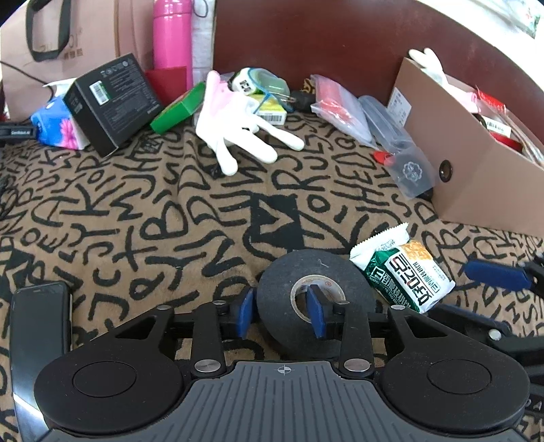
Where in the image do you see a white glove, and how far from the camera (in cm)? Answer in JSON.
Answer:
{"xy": [235, 126], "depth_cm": 24.2}

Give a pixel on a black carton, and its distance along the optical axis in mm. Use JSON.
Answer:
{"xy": [112, 102], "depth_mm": 210}

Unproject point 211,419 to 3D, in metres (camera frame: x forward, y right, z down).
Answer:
(0.042, -0.015, 0.040)

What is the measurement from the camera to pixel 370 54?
1.081 ft

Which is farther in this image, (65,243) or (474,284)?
(474,284)

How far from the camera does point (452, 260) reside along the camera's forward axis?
21.2cm

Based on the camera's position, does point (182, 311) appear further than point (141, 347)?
Yes

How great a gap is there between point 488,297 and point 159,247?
0.31 meters

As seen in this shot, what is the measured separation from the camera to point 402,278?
6.35 inches

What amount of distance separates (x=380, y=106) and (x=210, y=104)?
0.27 meters

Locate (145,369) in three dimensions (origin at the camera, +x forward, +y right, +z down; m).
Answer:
(0.054, -0.038, 0.038)

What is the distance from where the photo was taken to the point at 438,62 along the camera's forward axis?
300 mm

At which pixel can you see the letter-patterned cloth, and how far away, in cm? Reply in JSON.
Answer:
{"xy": [143, 218], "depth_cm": 19.7}

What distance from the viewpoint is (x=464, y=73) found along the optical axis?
317 mm

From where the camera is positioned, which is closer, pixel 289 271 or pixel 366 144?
pixel 289 271

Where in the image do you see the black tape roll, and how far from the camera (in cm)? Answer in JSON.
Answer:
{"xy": [277, 283], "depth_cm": 14.8}

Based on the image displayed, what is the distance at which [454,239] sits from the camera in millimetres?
233

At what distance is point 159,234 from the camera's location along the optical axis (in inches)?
7.43

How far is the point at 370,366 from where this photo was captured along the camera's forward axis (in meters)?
0.06

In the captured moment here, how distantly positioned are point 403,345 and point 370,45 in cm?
43.5

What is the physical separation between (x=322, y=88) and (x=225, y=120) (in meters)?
0.15
